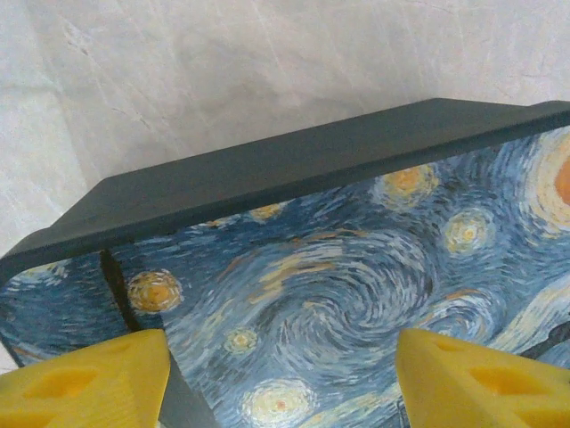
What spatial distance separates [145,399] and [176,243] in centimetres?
3.6

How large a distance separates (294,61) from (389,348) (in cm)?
11.4

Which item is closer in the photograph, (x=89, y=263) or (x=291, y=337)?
(x=89, y=263)

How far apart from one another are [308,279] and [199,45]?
0.10 metres

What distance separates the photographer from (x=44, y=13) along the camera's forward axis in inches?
4.90

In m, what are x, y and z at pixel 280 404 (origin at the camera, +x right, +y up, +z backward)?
(0.000, -0.059, -0.108)

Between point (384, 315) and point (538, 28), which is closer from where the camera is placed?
point (384, 315)

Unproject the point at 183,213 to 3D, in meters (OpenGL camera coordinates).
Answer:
(-0.021, 0.000, -0.078)

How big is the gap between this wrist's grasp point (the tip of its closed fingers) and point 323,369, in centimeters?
2.1

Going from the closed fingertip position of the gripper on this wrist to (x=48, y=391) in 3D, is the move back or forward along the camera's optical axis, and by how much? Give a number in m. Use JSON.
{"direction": "back", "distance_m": 0.025}

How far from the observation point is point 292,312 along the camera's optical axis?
0.309 feet

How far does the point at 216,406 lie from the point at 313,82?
12.6cm

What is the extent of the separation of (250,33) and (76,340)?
121 millimetres

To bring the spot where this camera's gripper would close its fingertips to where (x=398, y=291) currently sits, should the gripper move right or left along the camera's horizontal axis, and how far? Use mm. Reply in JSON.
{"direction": "right", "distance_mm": 33}

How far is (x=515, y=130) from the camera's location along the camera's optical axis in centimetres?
8.6

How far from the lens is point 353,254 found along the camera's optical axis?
90mm

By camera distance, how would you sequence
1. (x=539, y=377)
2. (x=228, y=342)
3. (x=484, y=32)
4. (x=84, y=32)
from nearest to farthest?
(x=539, y=377) → (x=228, y=342) → (x=84, y=32) → (x=484, y=32)

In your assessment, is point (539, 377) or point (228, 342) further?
point (228, 342)

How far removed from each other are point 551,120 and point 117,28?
144 mm

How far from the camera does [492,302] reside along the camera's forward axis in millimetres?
108

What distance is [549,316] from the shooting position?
0.375 ft

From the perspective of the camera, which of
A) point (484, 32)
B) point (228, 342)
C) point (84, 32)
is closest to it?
point (228, 342)

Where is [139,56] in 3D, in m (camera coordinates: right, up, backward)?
(-0.054, 0.061, -0.134)

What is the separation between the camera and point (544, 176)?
93 mm

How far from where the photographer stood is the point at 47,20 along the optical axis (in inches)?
4.93

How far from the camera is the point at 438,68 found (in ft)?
0.51

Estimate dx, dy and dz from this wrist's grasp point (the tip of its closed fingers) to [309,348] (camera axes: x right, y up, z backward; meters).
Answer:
(0.008, -0.003, -0.008)
